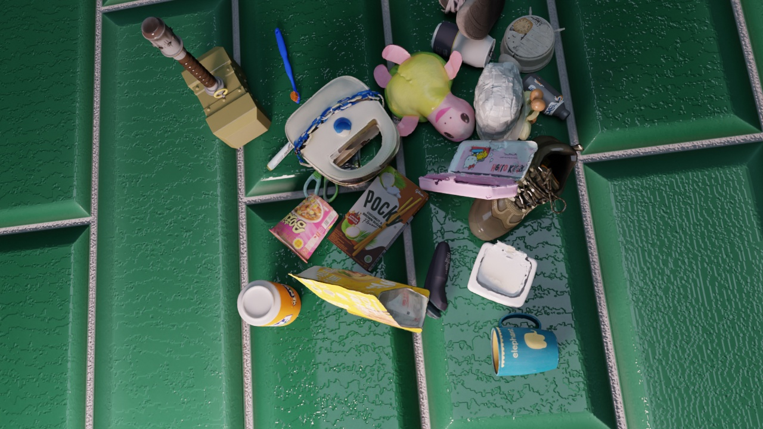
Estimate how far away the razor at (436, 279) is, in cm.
101.1
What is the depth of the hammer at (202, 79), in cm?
101.1
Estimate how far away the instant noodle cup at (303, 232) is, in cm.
104.8
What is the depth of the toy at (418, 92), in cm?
105.7
